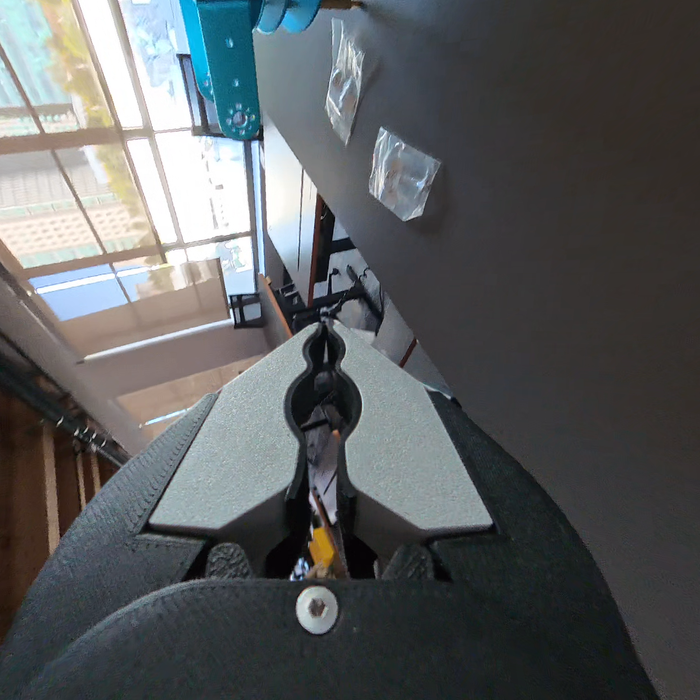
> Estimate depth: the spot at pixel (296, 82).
about 12.7 inches
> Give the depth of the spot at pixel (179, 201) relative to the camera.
about 140.3 inches
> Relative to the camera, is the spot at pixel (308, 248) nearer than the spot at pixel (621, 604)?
no
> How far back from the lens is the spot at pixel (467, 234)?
about 7.8 inches
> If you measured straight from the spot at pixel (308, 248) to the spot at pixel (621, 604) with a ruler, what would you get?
about 72.0 inches
